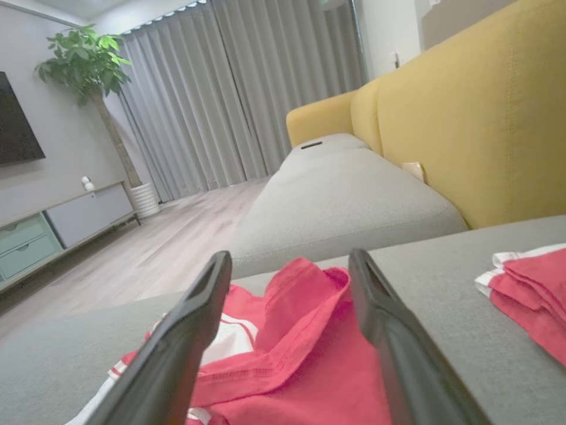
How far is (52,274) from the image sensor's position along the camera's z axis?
2.256 m

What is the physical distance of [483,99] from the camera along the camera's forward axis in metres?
0.509

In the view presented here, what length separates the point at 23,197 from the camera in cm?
233.3

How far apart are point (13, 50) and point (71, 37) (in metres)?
0.516

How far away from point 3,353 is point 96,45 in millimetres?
3464

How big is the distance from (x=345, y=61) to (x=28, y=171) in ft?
11.021

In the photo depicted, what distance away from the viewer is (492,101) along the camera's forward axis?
0.492m

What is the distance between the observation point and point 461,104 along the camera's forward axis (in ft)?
1.901

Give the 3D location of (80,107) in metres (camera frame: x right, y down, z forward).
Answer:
(-2.148, -1.115, 3.147)

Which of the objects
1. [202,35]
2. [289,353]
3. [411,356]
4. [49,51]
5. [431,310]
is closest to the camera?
[411,356]

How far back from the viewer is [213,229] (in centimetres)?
218.0

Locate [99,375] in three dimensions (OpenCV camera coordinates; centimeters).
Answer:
(-20.6, 18.3, 30.9)

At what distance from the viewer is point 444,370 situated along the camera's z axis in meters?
0.059

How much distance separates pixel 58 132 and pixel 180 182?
154.7cm

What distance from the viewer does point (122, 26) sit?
3.601 meters

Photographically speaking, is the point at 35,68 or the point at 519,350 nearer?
the point at 519,350

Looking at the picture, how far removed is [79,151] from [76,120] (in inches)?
13.20

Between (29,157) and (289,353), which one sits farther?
(29,157)

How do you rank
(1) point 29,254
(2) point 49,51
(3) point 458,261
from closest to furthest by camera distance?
(3) point 458,261 < (1) point 29,254 < (2) point 49,51

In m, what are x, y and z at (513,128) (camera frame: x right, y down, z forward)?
(0.377, -0.137, 0.471)

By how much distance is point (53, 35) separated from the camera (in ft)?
9.917

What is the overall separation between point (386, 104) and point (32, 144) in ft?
9.186

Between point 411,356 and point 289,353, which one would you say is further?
point 289,353
